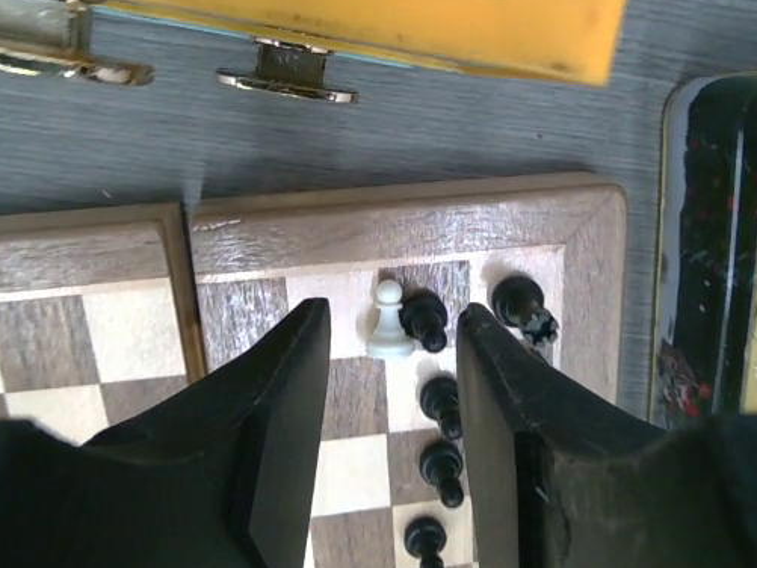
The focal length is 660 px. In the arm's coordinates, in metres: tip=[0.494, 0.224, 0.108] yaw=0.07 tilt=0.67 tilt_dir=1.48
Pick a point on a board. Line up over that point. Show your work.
Board: at (290, 246)
Going straight down, the gripper lands at: (366, 246)
Gap right in the image: about -0.024 m
Gap up in the image: about 0.000 m
Image right, in the arm's axes = (cos(yaw), sin(yaw)) = (cos(0.07), sin(0.07)) = (0.998, 0.070)
Image up, in the arm's axes = (-sin(yaw), cos(yaw)) = (-0.070, 0.998)
Move = gap right * image right + gap up * image up = -0.024 * (0.998, 0.070) + 0.000 * (-0.070, 0.998) = (-0.024, -0.002) m
Target = tip + move = (0.494, 0.224) + (-0.024, -0.002) = (0.470, 0.222) m
Distance to move = sqrt((-0.024)^2 + (-0.002)^2) = 0.024 m
Lined up already (within 0.02 m)? 0.024 >= 0.02, so no
